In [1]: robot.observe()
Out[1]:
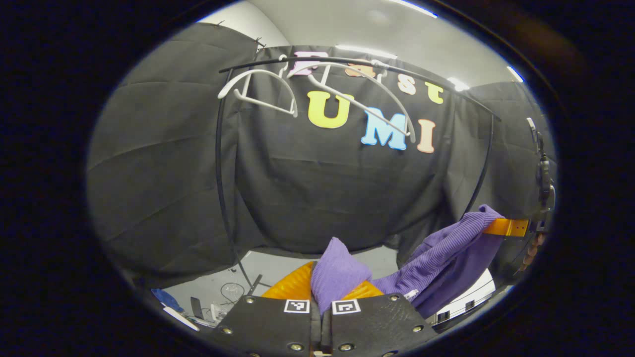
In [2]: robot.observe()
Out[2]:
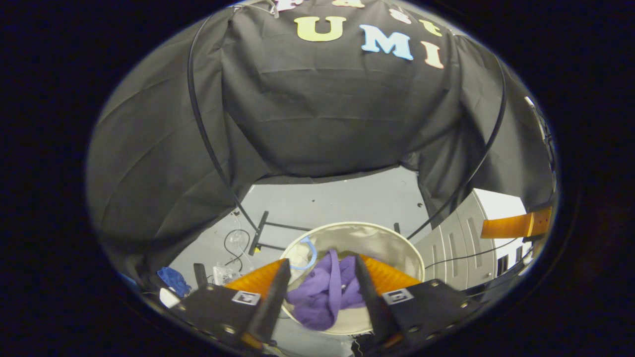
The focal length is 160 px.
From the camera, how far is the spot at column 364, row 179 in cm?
116.9 cm
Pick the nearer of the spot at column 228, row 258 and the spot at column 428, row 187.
The spot at column 228, row 258
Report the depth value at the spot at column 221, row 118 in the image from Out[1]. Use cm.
40.9 cm
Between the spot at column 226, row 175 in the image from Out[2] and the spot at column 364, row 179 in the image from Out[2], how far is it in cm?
102.6 cm
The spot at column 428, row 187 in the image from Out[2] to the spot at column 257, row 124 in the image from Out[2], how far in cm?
136.9 cm
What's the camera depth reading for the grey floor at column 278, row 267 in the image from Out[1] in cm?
111.7 cm
